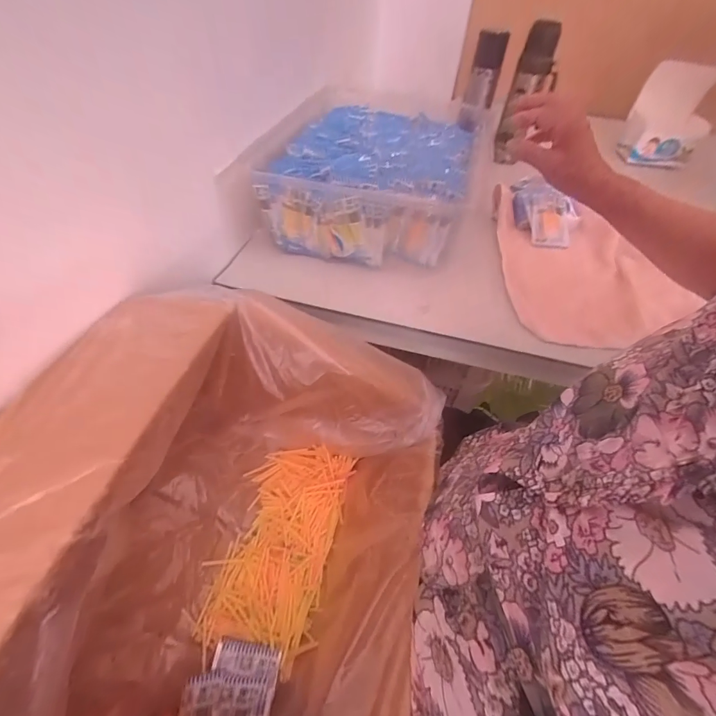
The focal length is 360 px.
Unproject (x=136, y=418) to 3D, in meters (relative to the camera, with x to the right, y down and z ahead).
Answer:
(-0.159, 0.044, 0.259)

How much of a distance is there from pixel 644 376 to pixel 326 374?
25.4cm

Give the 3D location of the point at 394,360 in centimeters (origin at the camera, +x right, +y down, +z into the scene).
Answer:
(4.4, 0.3, 43.2)

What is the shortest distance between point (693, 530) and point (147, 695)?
1.625 ft

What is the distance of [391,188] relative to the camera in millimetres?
541

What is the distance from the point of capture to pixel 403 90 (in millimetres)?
1059

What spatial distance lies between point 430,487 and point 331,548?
0.200 metres

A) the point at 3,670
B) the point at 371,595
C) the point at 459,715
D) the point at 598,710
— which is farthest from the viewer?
the point at 371,595

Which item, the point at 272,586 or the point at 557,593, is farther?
the point at 272,586

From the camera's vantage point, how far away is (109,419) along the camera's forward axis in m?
0.258

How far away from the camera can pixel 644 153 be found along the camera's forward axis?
86.7 centimetres

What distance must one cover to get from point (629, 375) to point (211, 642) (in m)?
0.499

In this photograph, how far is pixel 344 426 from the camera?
1.379 feet

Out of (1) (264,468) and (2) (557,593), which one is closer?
(2) (557,593)

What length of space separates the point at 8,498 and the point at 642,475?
0.358 m

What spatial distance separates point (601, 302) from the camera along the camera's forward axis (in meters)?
0.527

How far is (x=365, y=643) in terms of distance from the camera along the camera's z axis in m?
0.303

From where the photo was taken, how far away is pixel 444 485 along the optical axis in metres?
0.351

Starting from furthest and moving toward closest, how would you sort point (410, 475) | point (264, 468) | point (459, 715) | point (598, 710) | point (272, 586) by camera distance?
point (264, 468)
point (272, 586)
point (410, 475)
point (459, 715)
point (598, 710)

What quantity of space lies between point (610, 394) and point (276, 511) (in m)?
0.433

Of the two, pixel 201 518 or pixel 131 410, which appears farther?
pixel 201 518

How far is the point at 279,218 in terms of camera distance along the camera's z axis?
20.89 inches

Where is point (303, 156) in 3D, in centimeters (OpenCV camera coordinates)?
(-8.6, -32.0, 57.1)
